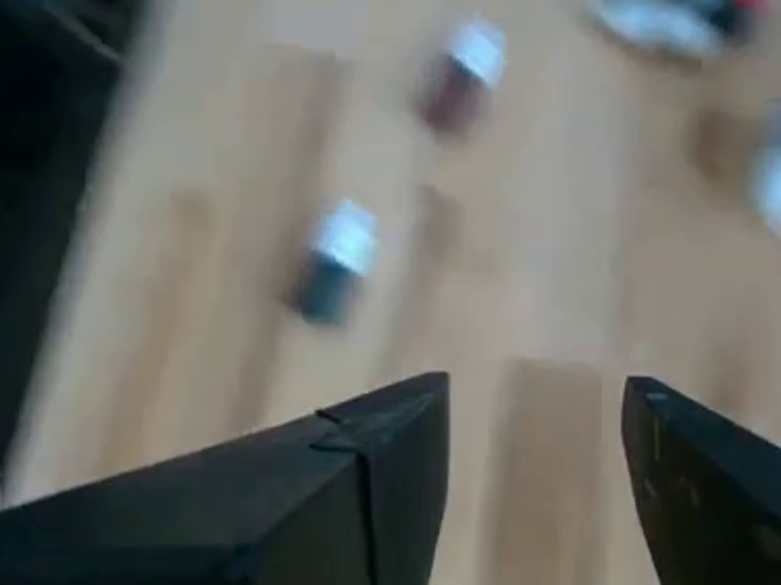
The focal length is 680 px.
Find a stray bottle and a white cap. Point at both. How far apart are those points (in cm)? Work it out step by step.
Stray bottle: pixel (471, 67), depth ≈ 26.9 cm
White cap: pixel (346, 242), depth ≈ 26.9 cm
Difference across the image ≈ 8.5 cm
Depth difference = 26.9 - 26.9 = 0.0 cm
Total distance = sqrt(difference across the image^2 + depth difference^2) = sqrt(8.5^2 + 0.0^2) = 8.5 cm
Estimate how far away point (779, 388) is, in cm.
24.8
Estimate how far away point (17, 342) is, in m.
0.27
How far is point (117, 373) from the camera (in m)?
0.26
